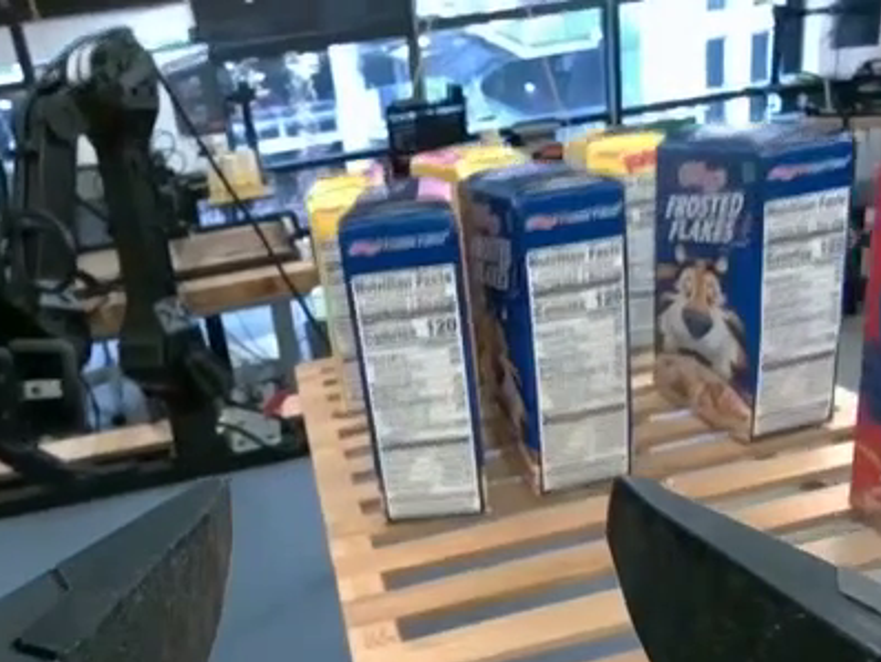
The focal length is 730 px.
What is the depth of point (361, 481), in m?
0.327
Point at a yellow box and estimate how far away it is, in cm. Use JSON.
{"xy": [607, 153], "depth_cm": 38.1}
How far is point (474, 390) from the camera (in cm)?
26.2
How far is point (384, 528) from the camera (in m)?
0.289
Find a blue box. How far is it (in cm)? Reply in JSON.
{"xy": [401, 251], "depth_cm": 24.8}
